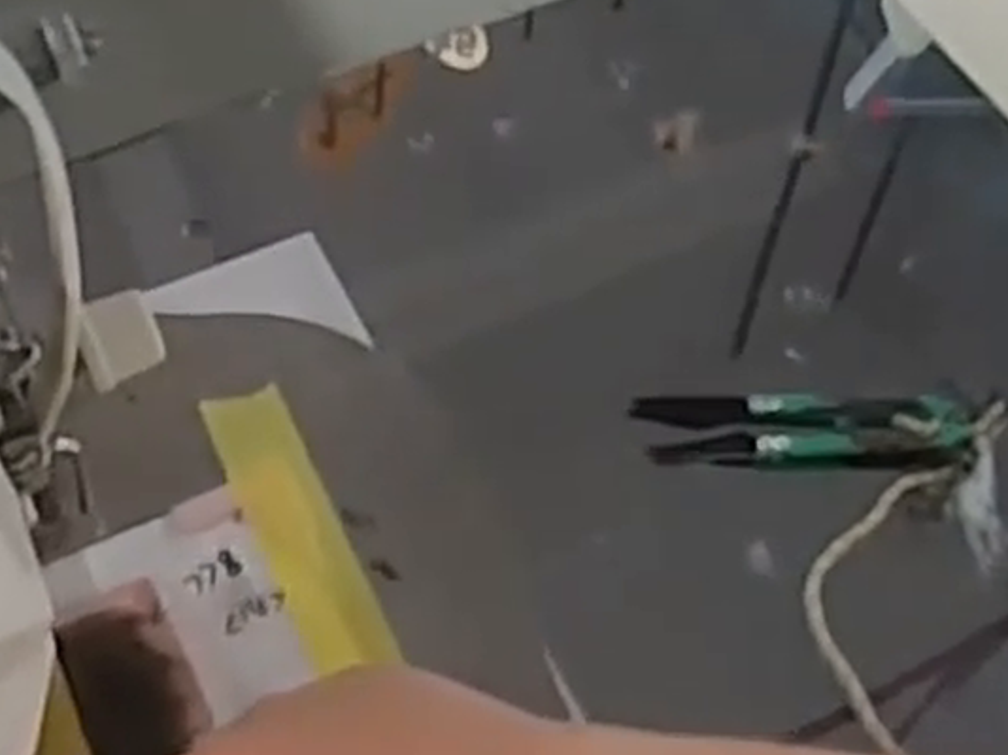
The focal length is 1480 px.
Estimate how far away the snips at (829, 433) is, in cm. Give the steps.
Opposite edges: (628, 416), (984, 420)
True size ≈ 11.4 cm
Size in the image = √((984 − 628)² + (420 − 416)²) = 356 px
Depth = focal length × true size ÷ size in the image = 1480 × 11.4 ÷ 356 = 47.4 cm
